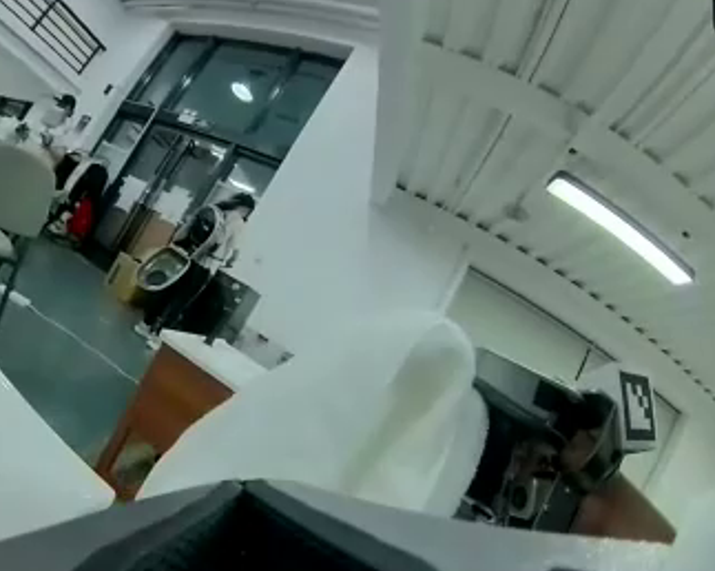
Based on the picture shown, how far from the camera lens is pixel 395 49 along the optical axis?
1835mm

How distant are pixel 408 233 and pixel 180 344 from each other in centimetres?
312.9

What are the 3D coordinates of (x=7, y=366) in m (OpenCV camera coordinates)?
(-1.326, 0.306, 0.801)

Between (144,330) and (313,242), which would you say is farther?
(313,242)

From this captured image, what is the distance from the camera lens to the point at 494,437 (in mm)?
245

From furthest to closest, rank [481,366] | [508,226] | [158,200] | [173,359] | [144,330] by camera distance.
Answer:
[158,200]
[508,226]
[144,330]
[173,359]
[481,366]

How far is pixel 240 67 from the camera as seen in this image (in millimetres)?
4801

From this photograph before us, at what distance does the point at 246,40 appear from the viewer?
4.834m

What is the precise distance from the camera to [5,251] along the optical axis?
0.803 metres

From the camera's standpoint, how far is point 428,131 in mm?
2768

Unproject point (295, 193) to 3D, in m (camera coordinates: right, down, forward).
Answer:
(-0.687, -1.092, 3.879)

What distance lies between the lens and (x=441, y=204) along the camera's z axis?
381.2 centimetres

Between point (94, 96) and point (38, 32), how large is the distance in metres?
1.520

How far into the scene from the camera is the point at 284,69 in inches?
186.54

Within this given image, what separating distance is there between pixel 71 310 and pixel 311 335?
235.3 centimetres

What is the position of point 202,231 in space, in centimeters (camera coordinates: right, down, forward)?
(-120.2, -45.9, 245.5)

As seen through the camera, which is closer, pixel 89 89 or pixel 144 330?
pixel 144 330

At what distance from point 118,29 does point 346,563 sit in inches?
318.52

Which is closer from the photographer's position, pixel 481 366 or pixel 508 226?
pixel 481 366

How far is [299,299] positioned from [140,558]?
3620mm

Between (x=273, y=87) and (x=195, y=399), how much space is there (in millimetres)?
5102

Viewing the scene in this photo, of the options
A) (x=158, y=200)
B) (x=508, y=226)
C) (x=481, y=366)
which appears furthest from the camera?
(x=158, y=200)

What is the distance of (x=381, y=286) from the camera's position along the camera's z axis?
3697 mm
